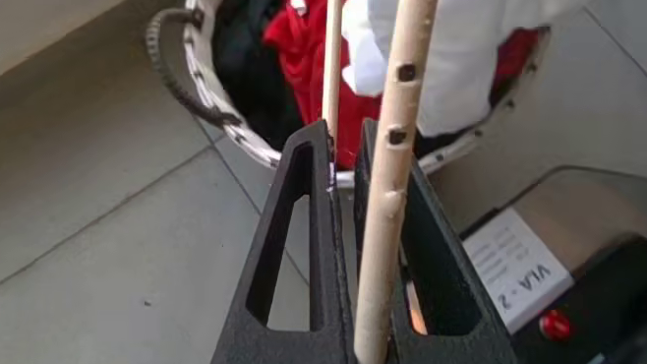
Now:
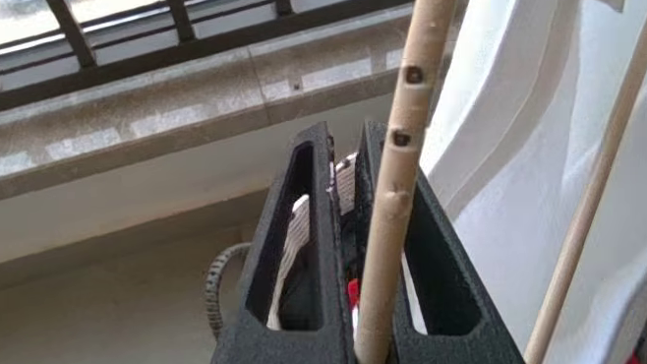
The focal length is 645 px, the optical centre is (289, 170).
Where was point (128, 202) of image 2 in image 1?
[23, 28]
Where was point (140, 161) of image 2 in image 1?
out of view
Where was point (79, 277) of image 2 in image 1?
out of view
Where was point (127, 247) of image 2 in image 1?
[35, 78]
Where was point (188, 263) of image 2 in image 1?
[100, 77]
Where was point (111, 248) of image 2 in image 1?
[20, 83]
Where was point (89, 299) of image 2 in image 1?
[16, 139]
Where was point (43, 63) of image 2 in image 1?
out of view
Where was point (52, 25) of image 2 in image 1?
out of view
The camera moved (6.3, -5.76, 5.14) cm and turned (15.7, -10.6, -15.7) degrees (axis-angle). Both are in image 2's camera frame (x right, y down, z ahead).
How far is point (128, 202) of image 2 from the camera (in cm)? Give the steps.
Same point in image 1: (23, 28)
Lens distortion: small
Corrected for the turn = (23, 28) rotated by (-15.7, 10.6, 15.7) degrees = (180, 163)
Parallax in x = 180 - 128 = 52 px
Pixels from centre = 180 - 289 = -109 px
Depth = (focal length · move right - pixels from centre · move ahead) / parallax = (645 · 6.3 - (-109) · 5.14) / 52 = (4063.5 - (-560.26)) / 52 = 4623.76 / 52 = 88.9 cm
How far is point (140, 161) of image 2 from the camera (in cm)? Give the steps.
Same point in image 1: out of view, so can't triangulate
Depth ≈ 82.4 cm
